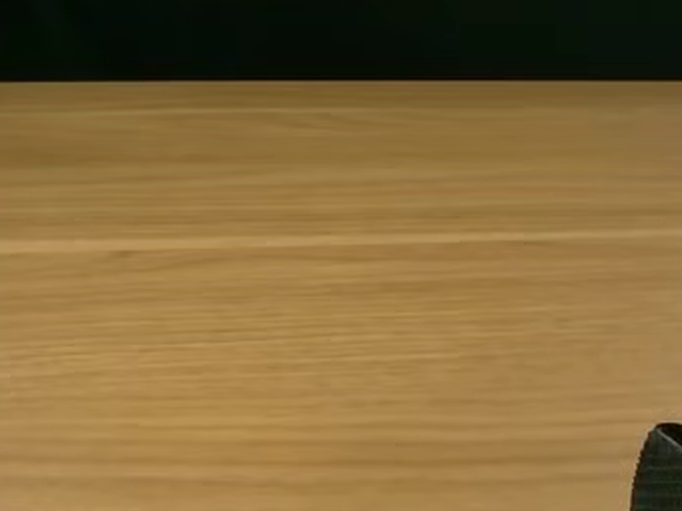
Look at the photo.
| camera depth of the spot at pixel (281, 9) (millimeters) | 692 |
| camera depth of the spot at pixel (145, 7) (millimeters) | 673 |
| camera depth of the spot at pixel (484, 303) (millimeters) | 396 |
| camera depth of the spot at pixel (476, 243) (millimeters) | 442 |
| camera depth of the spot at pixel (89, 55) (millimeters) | 690 |
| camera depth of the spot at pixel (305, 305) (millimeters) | 383 |
